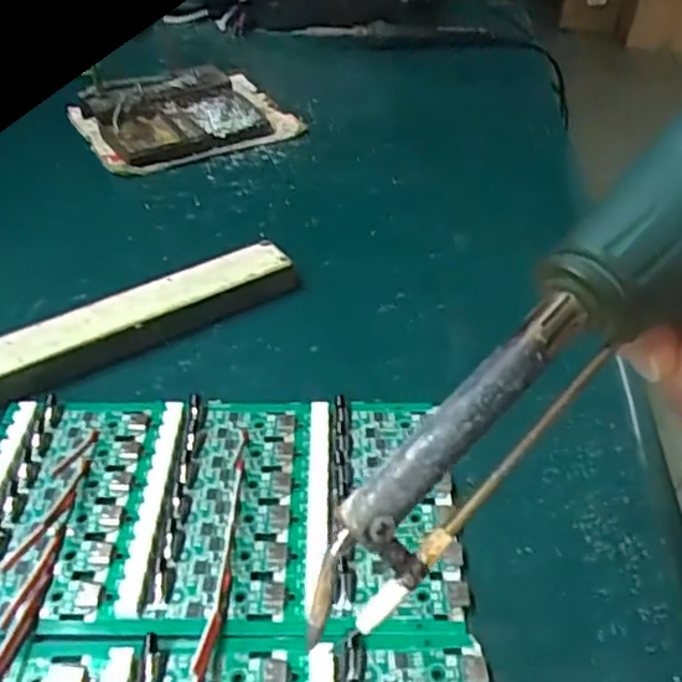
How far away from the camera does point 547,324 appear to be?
18.0 centimetres

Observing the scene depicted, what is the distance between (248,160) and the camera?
1.623ft

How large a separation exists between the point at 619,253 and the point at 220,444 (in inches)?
7.15

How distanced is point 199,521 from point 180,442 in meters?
0.039

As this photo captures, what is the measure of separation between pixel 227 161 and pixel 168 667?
35.5cm

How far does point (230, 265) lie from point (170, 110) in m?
0.220

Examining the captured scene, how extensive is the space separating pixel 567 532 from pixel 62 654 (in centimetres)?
18.4

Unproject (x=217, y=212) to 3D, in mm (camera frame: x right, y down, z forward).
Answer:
(-79, -82, 447)

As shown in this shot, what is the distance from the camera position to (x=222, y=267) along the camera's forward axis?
0.367 meters

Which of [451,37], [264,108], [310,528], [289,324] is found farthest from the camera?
[451,37]

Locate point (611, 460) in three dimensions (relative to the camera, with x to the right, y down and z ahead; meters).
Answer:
(0.113, 0.050, 0.293)

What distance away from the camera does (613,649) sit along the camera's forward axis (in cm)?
23.2

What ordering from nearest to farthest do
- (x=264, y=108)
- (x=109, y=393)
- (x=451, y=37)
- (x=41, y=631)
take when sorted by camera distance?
(x=41, y=631) → (x=109, y=393) → (x=264, y=108) → (x=451, y=37)

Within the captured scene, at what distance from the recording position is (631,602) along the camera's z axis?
0.245 m

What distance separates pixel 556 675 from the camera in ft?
0.741

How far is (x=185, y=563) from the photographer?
0.253 m

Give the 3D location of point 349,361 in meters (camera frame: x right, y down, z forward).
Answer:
(0.004, 0.010, 0.345)

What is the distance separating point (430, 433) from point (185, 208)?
1.055 feet

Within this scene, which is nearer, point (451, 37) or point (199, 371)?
point (199, 371)

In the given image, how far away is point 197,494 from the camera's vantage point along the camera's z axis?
0.903ft

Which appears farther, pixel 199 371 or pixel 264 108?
pixel 264 108

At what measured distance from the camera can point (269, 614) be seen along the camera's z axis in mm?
239

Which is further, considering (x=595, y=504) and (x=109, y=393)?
(x=109, y=393)
